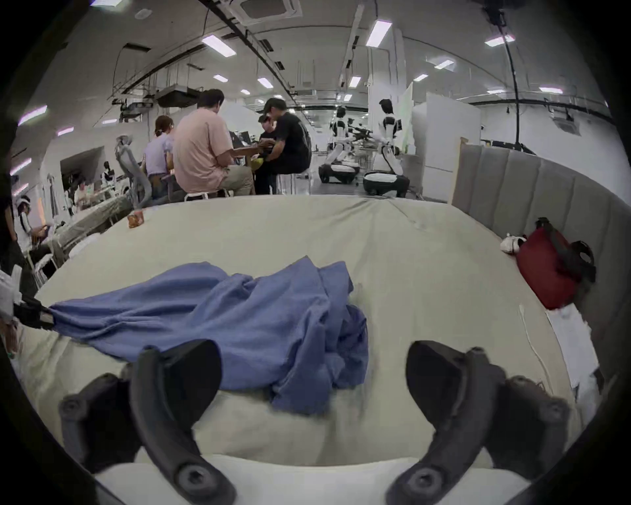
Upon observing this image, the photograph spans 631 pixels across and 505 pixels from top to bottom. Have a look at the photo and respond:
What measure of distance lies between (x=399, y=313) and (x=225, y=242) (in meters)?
0.389

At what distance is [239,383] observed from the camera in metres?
0.149

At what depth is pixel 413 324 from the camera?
224 millimetres

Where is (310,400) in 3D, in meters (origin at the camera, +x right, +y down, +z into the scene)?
(-0.005, 0.140, 0.141)

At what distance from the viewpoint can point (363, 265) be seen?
0.338 m

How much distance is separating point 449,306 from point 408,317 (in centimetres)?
8.1

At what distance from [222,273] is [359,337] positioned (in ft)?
0.806

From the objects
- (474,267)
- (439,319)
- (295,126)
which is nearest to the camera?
(439,319)

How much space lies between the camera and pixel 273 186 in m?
1.836

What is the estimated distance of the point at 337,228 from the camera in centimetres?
45.8

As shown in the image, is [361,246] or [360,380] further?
[361,246]

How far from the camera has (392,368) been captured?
17.6 centimetres

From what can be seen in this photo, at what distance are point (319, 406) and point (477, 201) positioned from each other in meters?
0.903

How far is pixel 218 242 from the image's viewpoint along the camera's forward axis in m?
0.412

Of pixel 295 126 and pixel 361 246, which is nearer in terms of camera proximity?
pixel 361 246

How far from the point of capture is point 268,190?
183.4 cm

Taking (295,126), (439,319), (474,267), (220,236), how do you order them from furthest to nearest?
(295,126)
(220,236)
(474,267)
(439,319)

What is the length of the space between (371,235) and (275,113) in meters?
1.660

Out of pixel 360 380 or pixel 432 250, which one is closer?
pixel 360 380

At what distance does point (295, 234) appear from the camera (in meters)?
0.435

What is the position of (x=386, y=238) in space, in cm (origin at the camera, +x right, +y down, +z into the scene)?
(16.6, -3.3, 41.4)

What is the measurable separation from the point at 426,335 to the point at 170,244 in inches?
23.48

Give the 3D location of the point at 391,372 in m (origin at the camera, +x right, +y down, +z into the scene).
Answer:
(0.086, 0.135, 0.171)
